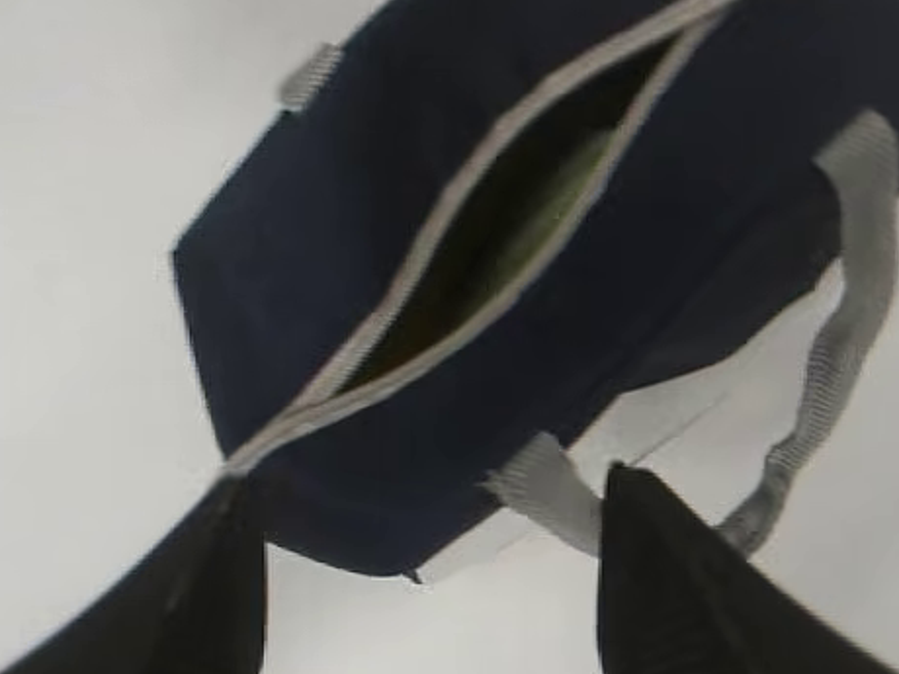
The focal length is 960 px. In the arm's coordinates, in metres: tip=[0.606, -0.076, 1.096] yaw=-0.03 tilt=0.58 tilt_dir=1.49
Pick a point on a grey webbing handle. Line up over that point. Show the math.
Grey webbing handle: pixel (540, 483)
Spot straight below the gripper: (404, 515)
Error right in the picture ≈ 0.033 m
Error up in the picture ≈ 0.007 m
Picture right, in the arm's axes = (cos(yaw), sin(yaw)) = (cos(-0.03), sin(-0.03)) = (1.000, -0.030)
Picture up, in the arm's axes = (-sin(yaw), cos(yaw)) = (0.030, 1.000)
Move = error right * picture right + error up * picture up = 0.033 * (1.000, -0.030) + 0.007 * (0.030, 1.000) = (0.033, 0.006) m
Target = tip + move = (0.606, -0.076) + (0.033, 0.006) = (0.639, -0.070) m
Length of the move = sqrt(0.033^2 + 0.006^2) = 0.034 m
Lined up before the move (within 0.02 m)? 0.034 >= 0.02, so no
